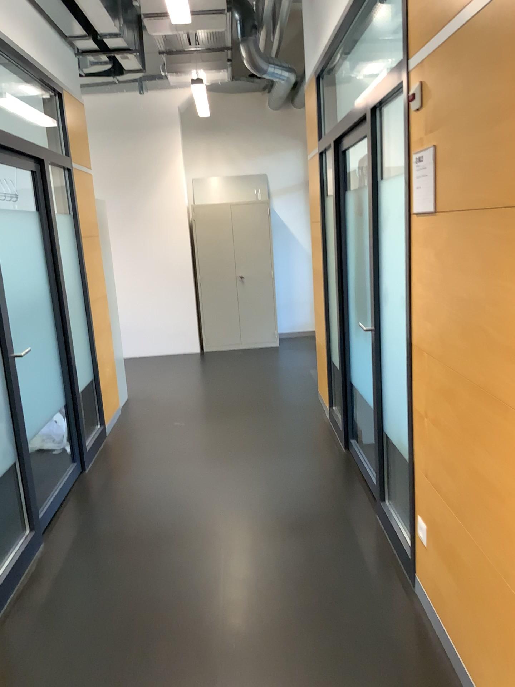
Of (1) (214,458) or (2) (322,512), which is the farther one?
(1) (214,458)

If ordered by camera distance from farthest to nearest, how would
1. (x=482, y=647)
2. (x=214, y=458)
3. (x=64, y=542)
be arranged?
(x=214, y=458) → (x=64, y=542) → (x=482, y=647)

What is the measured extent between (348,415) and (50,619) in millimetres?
2222

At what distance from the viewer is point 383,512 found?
2973 millimetres

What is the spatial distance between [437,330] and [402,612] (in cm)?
118

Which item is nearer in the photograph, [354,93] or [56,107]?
[56,107]

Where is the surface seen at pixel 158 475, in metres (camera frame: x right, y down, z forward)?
(-0.64, 0.90, 3.72)

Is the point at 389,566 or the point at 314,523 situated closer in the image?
the point at 389,566

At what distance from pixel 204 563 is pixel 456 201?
1.98m

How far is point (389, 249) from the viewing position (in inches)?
105

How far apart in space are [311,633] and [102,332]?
10.0ft

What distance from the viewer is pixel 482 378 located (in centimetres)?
162

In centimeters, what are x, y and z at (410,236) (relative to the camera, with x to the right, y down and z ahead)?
(58, -38, 215)

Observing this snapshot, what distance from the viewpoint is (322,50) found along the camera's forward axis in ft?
14.0

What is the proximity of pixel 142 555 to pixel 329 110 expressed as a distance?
140 inches

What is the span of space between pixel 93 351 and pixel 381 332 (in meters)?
2.36

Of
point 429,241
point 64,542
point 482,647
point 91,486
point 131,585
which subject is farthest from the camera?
point 91,486

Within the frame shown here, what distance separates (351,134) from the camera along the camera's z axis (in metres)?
3.01

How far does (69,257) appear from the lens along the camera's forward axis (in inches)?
149

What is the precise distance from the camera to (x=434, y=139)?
5.97 ft

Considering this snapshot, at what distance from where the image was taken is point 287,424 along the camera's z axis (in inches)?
180

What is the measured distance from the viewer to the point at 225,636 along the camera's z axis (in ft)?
7.33

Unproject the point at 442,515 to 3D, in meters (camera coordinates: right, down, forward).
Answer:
(0.66, 0.63, 2.03)
